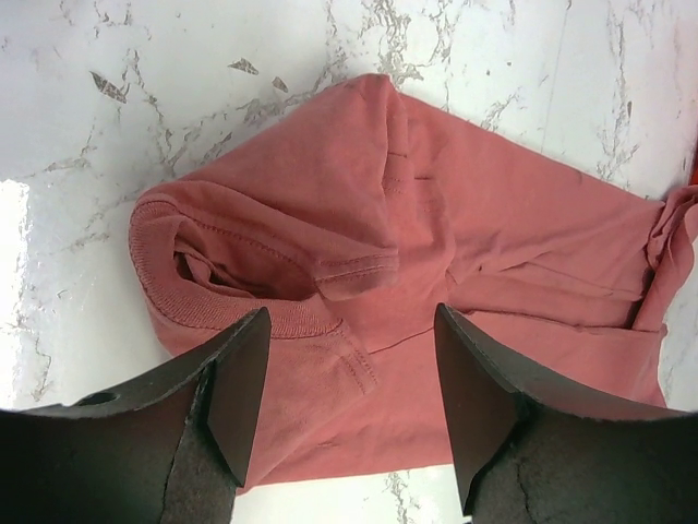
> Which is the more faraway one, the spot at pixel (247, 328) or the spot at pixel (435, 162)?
spot at pixel (435, 162)
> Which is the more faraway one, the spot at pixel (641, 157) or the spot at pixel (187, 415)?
spot at pixel (641, 157)
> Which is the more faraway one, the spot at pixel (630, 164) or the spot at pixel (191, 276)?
spot at pixel (630, 164)
